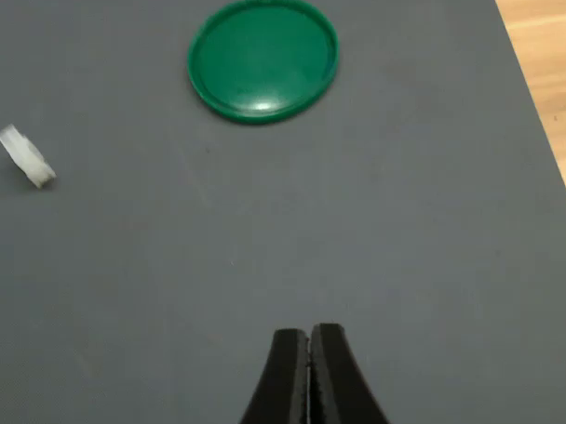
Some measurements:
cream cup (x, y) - no cream cup in view
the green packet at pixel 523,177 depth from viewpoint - can't see any green packet
real distance point 59,202 to point 52,325 - 69 mm
viewer distance to point 424,187 - 289 mm
dark grey mat visible - Y
green lid pixel - 262,57
